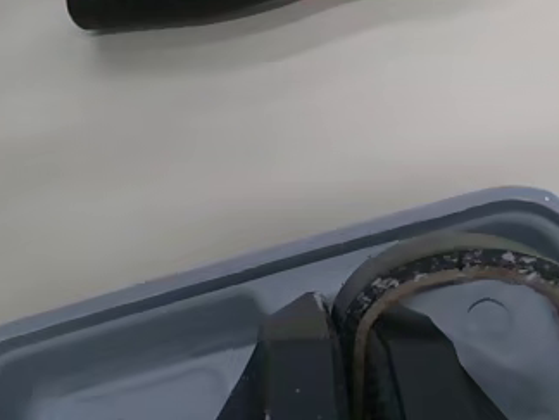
Tell me how far into the scene the surface at [466, 263] sits, measured from the camera.
A) 2 inches
B) 4 inches
Answer: B) 4 inches
How far does the camera sit from the surface at [397, 75]? Round it.
Answer: 6 inches
Could you figure out which of the surface at [90, 320] and the surface at [542, 37] is farther away?
A) the surface at [542, 37]
B) the surface at [90, 320]
Answer: A) the surface at [542, 37]
Can you measure the surface at [397, 75] to the surface at [228, 317]?
A) 20 inches
B) 11 inches
C) 3 inches
D) 6 inches
Answer: C) 3 inches
